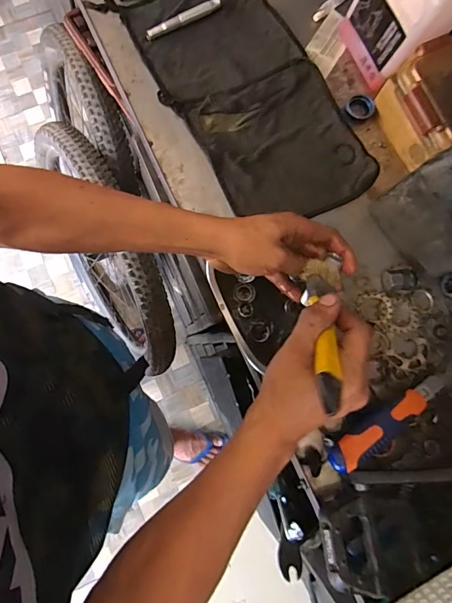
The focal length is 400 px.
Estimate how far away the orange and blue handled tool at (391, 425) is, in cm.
50.1
